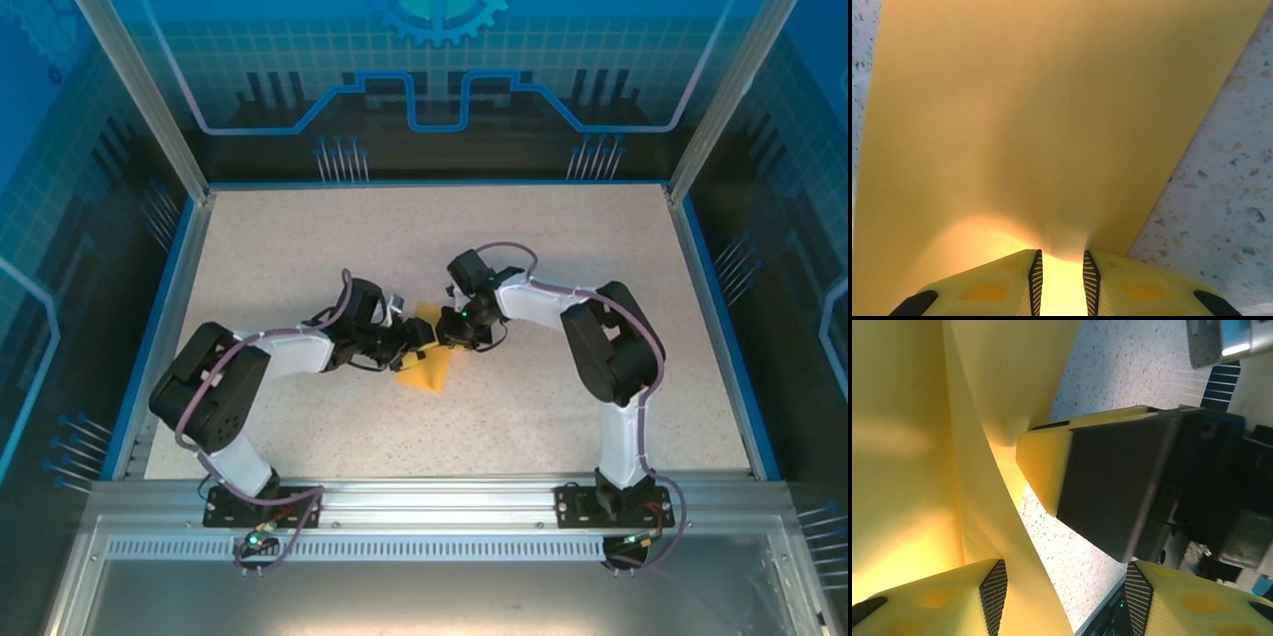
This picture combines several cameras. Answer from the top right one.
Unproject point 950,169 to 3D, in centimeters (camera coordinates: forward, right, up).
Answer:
(10.6, -4.4, -0.5)

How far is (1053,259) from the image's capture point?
0.324 feet

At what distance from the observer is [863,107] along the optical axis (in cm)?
12.0

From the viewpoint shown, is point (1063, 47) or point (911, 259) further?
point (911, 259)

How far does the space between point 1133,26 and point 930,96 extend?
7.3 cm

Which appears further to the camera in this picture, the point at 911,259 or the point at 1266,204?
the point at 911,259

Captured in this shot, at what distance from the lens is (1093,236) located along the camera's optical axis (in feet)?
0.287

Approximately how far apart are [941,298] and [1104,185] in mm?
49

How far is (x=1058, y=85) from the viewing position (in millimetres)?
74

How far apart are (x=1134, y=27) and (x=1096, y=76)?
0.045 feet

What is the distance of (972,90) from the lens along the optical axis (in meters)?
0.088

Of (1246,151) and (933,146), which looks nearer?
(1246,151)

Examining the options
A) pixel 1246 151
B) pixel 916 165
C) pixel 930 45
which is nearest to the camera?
pixel 1246 151

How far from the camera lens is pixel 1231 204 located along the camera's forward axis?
66 millimetres

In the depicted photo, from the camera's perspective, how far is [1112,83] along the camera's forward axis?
68mm

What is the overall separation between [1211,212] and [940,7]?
9.6 cm

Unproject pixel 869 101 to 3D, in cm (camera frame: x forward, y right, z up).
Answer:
(11.5, -8.3, 2.4)

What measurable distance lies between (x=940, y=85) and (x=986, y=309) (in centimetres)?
7.2

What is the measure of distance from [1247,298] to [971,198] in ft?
0.311

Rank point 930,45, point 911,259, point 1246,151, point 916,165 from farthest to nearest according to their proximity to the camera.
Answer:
point 911,259, point 916,165, point 930,45, point 1246,151

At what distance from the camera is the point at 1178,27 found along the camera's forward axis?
5.7 cm

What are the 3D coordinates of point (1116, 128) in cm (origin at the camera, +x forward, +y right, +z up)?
(7.2, 1.4, 0.8)

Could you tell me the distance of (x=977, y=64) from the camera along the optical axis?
8.3 cm
